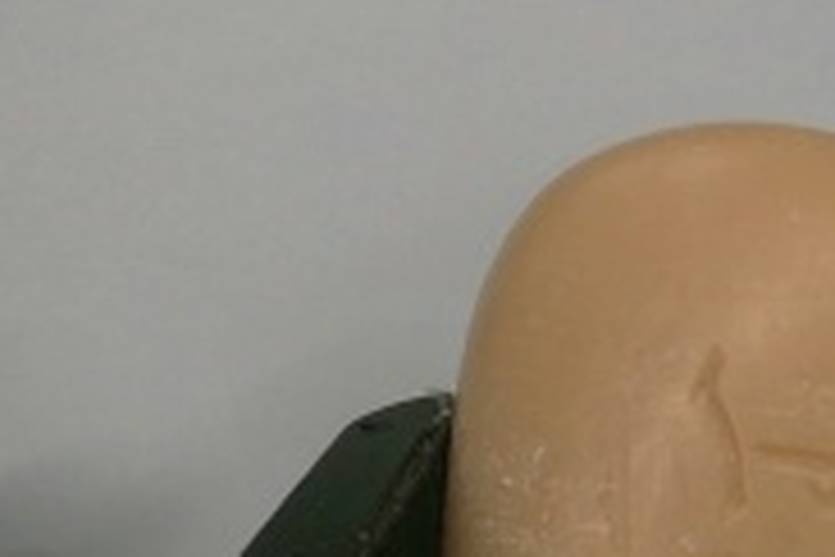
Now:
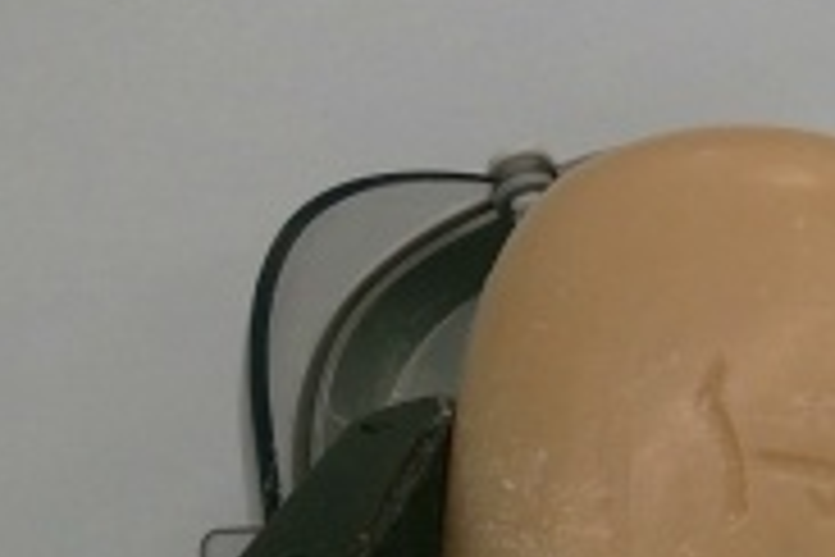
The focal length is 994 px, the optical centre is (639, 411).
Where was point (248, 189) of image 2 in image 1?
out of view
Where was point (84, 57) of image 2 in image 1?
out of view
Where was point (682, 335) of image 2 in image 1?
moved
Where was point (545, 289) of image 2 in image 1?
moved
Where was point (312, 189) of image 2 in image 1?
out of view
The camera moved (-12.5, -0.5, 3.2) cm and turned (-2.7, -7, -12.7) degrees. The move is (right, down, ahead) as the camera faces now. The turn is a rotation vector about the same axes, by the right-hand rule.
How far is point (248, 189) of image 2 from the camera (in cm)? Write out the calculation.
Match in image 1: out of view, so can't triangulate
Estimated depth ≈ 19.9 cm
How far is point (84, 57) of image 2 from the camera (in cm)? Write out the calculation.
Match in image 1: out of view, so can't triangulate
Estimated depth ≈ 21.3 cm
